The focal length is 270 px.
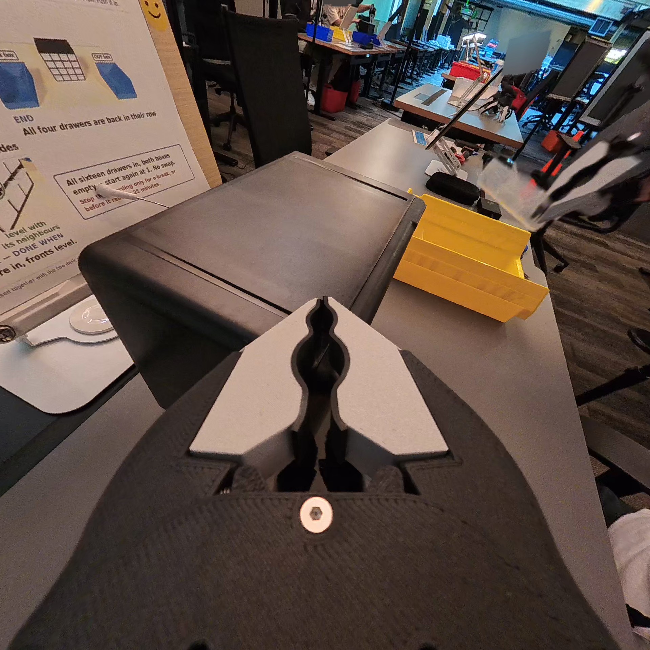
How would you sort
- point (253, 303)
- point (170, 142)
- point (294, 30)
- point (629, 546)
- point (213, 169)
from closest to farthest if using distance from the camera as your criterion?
point (253, 303)
point (170, 142)
point (213, 169)
point (629, 546)
point (294, 30)

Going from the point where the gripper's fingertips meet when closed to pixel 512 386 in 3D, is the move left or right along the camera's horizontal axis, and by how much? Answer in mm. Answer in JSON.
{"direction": "right", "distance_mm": 297}

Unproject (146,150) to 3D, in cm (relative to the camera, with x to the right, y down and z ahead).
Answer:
(-17.0, -16.7, 26.1)

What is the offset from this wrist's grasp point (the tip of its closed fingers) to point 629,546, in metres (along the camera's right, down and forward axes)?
(0.412, 0.313, 0.215)

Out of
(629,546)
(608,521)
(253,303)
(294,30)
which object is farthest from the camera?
(294,30)

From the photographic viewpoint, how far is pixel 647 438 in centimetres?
132.2

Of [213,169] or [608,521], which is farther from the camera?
[608,521]

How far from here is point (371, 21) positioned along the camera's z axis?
13.515 ft

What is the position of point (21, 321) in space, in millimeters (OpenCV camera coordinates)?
(-214, -2, 192)

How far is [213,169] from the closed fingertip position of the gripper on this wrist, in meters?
0.286

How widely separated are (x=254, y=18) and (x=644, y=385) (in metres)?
2.487

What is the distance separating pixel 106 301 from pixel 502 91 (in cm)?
257.7

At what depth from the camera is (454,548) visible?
0.150 feet

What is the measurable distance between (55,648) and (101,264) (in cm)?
16.0

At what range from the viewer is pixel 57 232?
0.695 ft

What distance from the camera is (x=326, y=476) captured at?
0.968 ft

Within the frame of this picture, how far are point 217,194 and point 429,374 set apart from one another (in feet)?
0.687

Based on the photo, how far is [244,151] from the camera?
2.570 metres

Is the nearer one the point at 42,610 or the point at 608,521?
the point at 42,610

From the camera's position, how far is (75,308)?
1.159ft

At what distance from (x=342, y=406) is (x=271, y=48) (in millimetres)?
1147

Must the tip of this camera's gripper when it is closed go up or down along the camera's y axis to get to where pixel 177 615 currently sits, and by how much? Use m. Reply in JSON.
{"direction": "down", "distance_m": 0.056}

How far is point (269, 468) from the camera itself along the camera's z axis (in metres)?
0.071

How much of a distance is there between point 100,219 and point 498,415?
0.519 meters

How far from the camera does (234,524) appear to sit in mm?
49

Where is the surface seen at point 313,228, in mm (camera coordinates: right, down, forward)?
(-9, -75, 210)

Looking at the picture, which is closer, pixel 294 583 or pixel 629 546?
pixel 294 583
